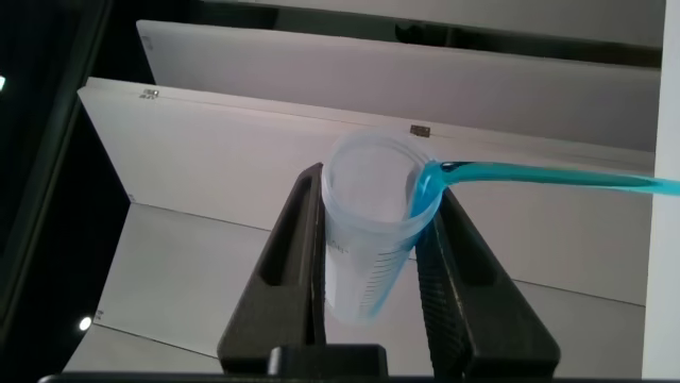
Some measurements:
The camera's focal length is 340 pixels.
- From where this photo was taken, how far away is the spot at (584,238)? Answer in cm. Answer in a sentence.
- As far as I can tell, the spot at (584,238) is 80.2 cm from the camera.
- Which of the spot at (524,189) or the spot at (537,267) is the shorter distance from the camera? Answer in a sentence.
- Of the spot at (524,189) and the spot at (537,267), the camera is closer to the spot at (524,189).
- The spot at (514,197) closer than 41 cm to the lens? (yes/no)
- no
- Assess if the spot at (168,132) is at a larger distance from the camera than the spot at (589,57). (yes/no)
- no
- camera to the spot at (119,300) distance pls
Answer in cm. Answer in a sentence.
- The camera sees the spot at (119,300) at a depth of 111.0 cm.
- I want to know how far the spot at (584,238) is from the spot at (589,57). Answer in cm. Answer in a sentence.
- The Euclidean distance from the spot at (584,238) to the spot at (589,57) measures 79.4 cm.
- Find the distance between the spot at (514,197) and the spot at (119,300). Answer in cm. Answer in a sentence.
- The vector from the spot at (514,197) to the spot at (119,300) has a length of 120.9 cm.
